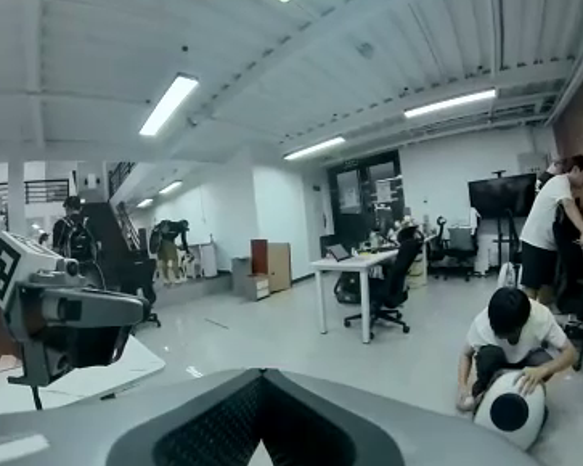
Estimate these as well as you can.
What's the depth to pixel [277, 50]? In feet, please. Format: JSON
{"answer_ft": 6.9}
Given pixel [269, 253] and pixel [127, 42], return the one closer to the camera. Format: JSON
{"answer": "pixel [127, 42]"}
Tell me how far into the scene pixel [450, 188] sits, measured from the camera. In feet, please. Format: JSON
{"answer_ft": 14.4}
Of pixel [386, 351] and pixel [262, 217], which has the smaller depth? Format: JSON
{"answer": "pixel [386, 351]"}
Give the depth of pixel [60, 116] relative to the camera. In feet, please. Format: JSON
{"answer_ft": 7.0}
